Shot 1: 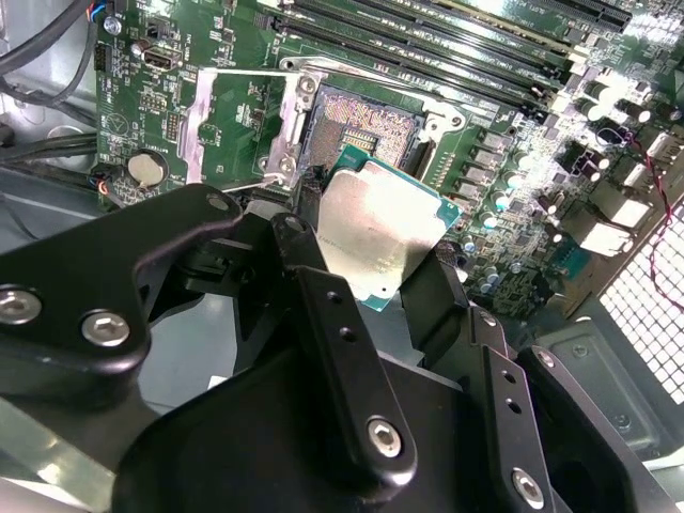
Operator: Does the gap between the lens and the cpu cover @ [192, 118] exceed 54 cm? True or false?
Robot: False.
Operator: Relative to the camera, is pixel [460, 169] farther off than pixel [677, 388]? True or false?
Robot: True.
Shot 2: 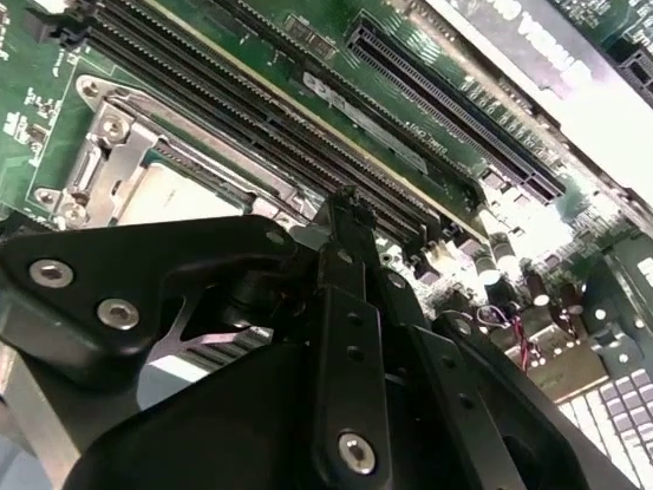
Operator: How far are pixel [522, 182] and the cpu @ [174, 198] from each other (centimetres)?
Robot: 12.2
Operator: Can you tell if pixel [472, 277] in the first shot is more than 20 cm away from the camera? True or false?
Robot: True.
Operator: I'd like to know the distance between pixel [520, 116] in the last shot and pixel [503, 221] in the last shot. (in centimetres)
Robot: 10.8
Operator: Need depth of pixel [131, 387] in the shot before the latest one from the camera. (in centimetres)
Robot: 6.5
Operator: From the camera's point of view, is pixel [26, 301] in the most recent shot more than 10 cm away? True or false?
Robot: False.
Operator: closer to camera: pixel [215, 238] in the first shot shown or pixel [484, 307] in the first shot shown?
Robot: pixel [215, 238] in the first shot shown
